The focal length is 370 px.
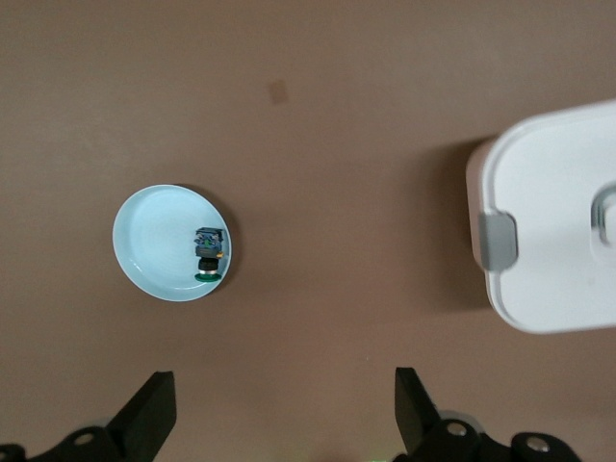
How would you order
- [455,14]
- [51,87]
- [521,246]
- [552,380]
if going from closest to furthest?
[521,246]
[455,14]
[51,87]
[552,380]

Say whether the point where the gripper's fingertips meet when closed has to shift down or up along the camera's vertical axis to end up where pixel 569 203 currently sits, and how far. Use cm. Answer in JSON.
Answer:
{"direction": "up", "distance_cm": 9.4}

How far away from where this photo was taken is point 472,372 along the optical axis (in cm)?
59.6

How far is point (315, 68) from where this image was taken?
0.505 metres

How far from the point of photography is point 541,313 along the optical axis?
1.317ft

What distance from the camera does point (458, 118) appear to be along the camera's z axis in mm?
507

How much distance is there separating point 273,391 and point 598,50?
67.9 cm

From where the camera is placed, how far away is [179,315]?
611 mm

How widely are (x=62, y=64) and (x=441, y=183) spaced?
0.568 m

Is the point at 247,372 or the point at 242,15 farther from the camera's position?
the point at 247,372

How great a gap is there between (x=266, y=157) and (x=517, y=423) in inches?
23.34

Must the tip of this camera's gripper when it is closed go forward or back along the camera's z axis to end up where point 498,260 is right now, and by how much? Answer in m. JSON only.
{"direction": "forward", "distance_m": 0.227}

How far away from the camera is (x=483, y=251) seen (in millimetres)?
398

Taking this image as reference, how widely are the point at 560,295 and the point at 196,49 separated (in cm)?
54.3

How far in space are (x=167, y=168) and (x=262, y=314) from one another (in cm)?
26.7

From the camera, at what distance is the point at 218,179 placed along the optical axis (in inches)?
21.77

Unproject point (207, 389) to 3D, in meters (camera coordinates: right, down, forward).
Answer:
(-0.179, 0.267, 0.642)

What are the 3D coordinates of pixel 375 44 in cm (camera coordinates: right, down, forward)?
(8.6, -25.3, 49.2)

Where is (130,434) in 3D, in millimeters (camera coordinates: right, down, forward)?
(-56, 62, 115)

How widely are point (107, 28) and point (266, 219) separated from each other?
34.4cm

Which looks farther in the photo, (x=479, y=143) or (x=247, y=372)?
(x=247, y=372)

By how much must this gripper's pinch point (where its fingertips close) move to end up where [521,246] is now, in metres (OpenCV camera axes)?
(0.229, -0.050, 0.222)

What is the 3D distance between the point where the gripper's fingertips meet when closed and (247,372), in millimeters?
503

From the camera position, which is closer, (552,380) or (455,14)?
(455,14)

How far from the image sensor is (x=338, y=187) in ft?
1.778

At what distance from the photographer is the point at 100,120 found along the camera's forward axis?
21.43 inches

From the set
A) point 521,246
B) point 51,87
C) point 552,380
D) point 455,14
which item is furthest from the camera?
point 552,380
